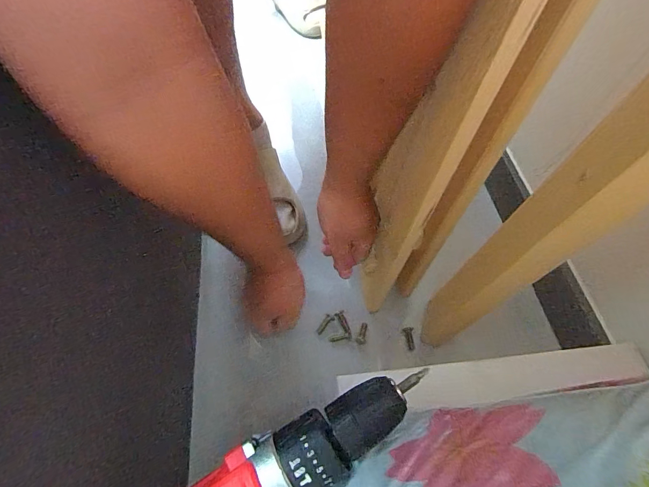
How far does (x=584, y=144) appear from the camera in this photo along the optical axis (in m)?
0.232

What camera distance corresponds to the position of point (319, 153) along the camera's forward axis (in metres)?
1.081

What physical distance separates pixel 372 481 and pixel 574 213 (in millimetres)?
205

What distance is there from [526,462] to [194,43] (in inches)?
11.24

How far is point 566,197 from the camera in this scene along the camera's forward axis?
0.768ft

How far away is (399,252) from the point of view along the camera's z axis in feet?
1.202

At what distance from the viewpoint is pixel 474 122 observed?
0.236 m

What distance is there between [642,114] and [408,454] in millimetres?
236

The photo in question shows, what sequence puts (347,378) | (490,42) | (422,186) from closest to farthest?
(490,42) → (422,186) → (347,378)

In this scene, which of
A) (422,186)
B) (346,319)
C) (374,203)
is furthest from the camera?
(346,319)

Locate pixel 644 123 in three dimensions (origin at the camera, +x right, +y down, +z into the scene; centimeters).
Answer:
(16.5, -6.2, 18.4)

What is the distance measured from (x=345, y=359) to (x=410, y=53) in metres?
0.359

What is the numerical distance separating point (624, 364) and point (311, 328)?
348mm

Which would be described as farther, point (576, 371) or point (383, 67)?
point (576, 371)

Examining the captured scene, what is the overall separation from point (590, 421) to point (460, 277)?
0.227 meters

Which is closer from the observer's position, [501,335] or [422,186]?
[422,186]

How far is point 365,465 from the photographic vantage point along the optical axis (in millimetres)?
234

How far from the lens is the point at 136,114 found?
0.197 metres

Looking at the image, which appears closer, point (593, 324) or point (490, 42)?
point (490, 42)

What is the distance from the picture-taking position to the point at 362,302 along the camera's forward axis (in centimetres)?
48.8

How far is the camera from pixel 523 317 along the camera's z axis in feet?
1.670

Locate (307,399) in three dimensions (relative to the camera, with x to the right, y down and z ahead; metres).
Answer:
(-0.019, 0.187, 0.435)

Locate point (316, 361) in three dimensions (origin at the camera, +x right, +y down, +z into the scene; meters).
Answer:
(-0.009, 0.148, 0.458)
